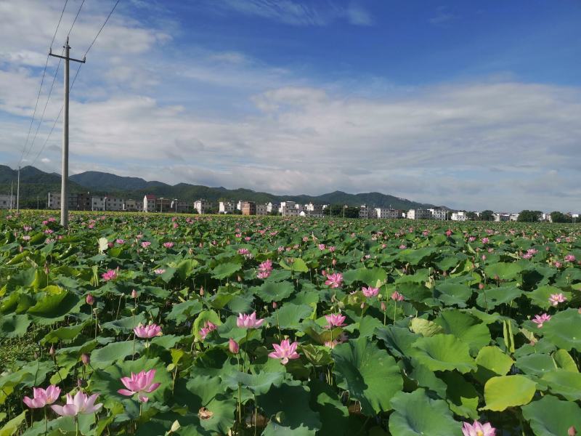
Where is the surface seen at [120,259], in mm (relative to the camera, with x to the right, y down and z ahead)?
(-2411, 583, 5355)

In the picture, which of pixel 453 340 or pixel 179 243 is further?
pixel 179 243

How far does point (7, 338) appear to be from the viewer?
3.27 meters

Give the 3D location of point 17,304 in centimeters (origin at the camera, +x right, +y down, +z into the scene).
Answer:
(-236, 75, 326)

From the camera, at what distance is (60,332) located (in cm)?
244

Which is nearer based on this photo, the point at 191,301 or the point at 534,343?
the point at 534,343

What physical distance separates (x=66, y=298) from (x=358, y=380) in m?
2.53

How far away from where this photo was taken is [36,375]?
6.57 feet

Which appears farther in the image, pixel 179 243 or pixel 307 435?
pixel 179 243

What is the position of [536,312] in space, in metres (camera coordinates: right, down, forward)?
(2.35, 0.90, 3.61)

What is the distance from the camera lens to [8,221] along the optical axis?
1050 centimetres

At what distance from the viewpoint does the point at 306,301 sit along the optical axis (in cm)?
326

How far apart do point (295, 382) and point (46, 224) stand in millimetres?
9930

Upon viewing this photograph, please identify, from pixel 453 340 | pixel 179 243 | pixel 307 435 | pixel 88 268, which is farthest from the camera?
pixel 179 243

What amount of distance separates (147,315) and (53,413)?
1123 mm

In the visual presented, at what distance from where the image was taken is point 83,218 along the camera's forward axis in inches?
668

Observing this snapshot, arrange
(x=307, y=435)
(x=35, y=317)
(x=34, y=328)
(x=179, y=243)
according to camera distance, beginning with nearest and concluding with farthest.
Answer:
(x=307, y=435) < (x=35, y=317) < (x=34, y=328) < (x=179, y=243)

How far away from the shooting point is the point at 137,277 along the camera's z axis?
447cm

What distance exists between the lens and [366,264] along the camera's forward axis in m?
5.23

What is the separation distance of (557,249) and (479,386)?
255 inches

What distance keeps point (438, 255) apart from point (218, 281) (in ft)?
11.0

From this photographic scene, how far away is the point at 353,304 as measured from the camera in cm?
275

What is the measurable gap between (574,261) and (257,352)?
5731mm
